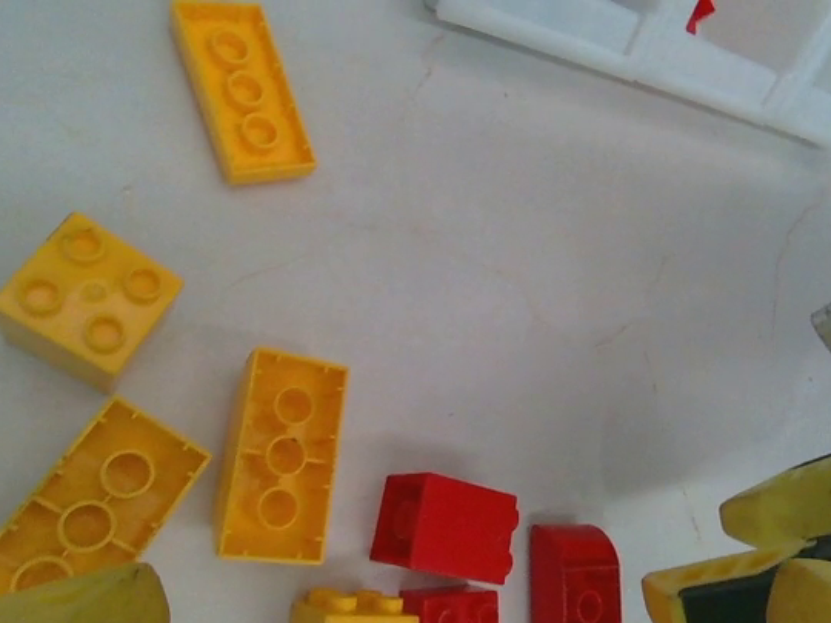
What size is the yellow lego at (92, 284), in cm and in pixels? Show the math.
True size ≈ 3.8 cm
Endpoints: (45, 357), (122, 240)
Size in the image = √((122 - 45)² + (357 - 240)²) = 140 px
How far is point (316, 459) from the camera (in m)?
0.20
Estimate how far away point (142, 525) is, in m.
0.16
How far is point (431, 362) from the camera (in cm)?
24.7
